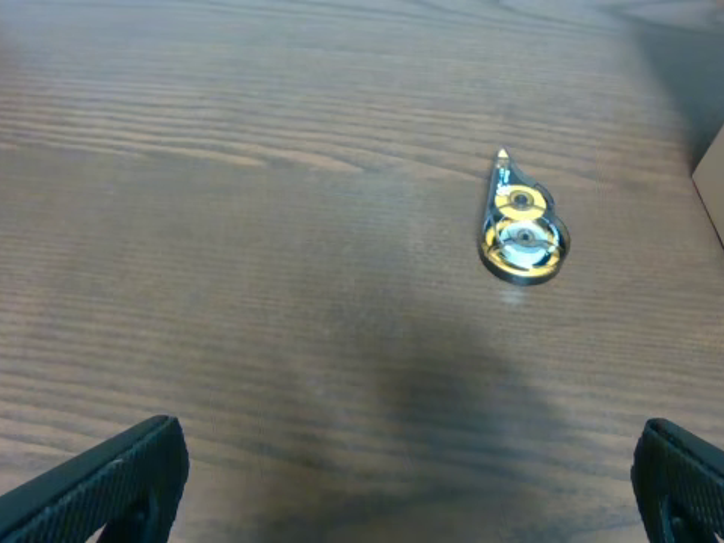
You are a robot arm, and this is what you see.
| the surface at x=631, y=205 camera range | 279 mm |
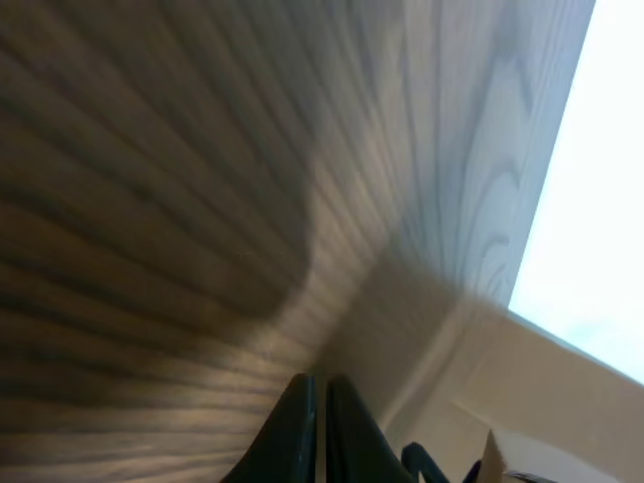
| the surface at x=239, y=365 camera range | 109 mm |
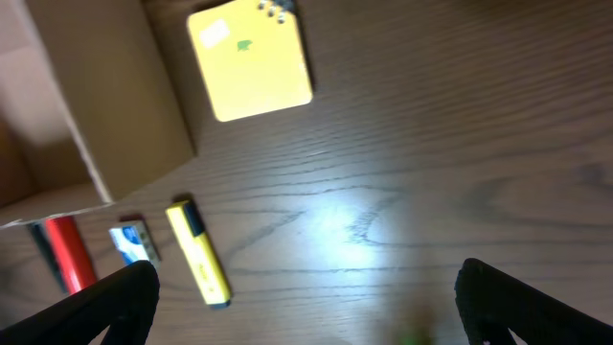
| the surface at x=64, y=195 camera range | 260 mm |
